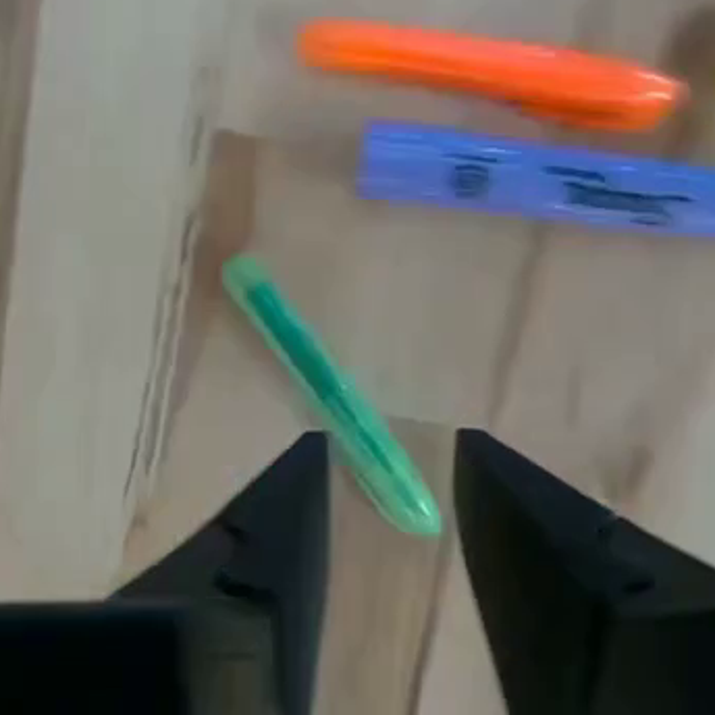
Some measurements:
Operator: For a vector drawn from the green marker seen at 385,468 to the orange marker seen at 583,90 in image coordinates, does its horizontal component point right or left?
Robot: right
Operator: If a push sent the orange marker seen at 583,90 sliding toward the green marker seen at 385,468, which direction would it head from the camera's viewpoint, right or left?
Robot: left
Operator: If rows were numbered upward starting from the bottom edge, which of the green marker seen at 385,468 or the purple marker seen at 431,165 would be in a lower-numbered row?
Robot: the green marker
